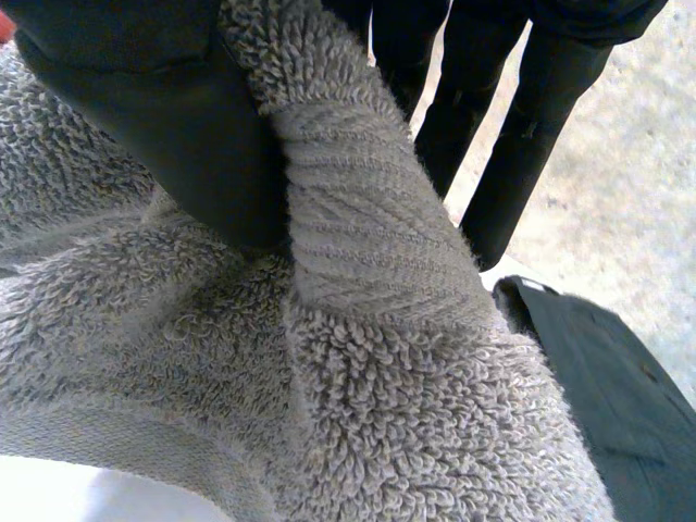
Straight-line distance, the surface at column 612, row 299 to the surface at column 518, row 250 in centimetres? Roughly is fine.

roughly 16 cm

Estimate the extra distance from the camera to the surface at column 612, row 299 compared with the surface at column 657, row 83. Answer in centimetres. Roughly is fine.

roughly 11 cm

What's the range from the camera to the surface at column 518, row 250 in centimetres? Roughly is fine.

roughly 68 cm

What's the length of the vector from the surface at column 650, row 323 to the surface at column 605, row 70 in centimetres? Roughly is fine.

roughly 38 cm

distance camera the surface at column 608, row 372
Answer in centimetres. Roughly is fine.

roughly 30 cm

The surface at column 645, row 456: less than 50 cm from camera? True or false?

true

